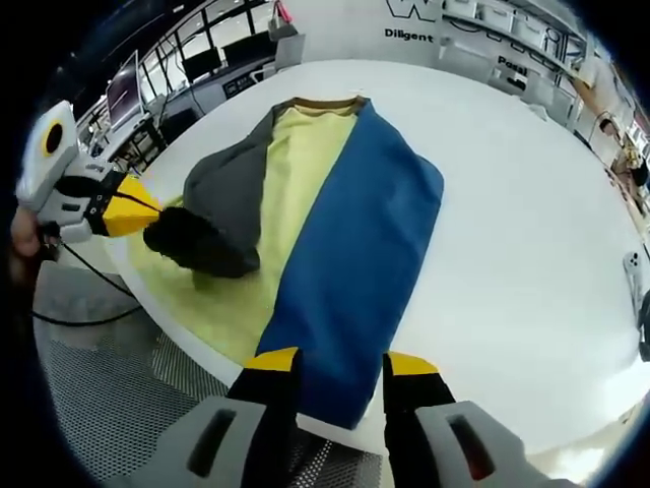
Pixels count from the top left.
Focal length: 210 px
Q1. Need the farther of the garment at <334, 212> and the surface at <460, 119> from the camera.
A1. surface at <460, 119>

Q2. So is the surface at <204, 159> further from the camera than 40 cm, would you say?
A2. No.

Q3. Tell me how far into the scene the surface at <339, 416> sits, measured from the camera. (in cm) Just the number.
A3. 11.5

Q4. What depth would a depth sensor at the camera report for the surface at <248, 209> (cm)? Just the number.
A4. 21.6

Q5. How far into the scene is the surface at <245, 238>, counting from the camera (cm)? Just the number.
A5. 19.6

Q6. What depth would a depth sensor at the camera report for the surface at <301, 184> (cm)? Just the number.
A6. 22.5

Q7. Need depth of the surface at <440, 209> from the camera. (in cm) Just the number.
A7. 19.9

